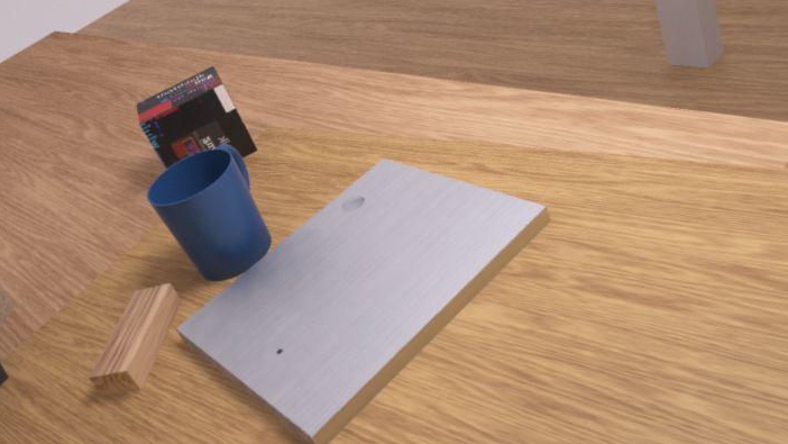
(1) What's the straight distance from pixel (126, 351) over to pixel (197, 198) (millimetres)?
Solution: 119 millimetres.
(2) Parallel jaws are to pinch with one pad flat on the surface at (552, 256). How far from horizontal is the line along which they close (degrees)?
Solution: 90°.
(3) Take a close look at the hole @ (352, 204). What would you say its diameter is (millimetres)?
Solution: 20 millimetres.
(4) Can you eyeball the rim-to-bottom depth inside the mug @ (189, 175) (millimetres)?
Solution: 76 millimetres.
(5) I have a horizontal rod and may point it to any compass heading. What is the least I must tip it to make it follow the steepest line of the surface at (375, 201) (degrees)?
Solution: 0°.
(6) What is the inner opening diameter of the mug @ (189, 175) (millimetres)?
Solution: 70 millimetres.
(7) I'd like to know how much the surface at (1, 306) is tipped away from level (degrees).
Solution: 90°.
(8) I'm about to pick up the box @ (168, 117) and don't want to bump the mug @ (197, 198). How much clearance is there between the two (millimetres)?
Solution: 94 millimetres.
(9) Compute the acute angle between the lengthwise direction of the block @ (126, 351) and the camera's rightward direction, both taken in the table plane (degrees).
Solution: 83°.
